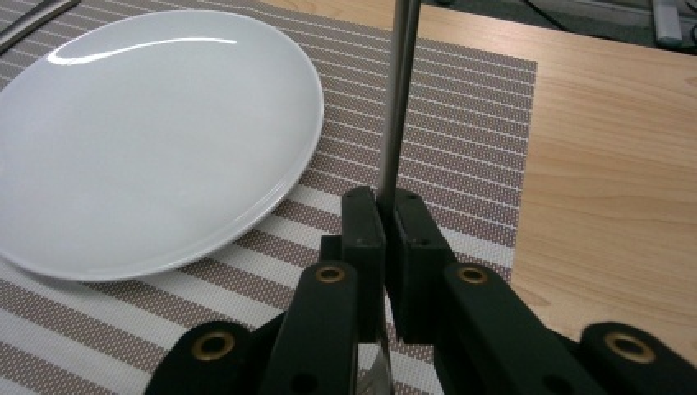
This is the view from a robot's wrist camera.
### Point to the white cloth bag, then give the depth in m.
I can't answer that: there isn't a white cloth bag in the photo.

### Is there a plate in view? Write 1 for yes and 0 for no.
1

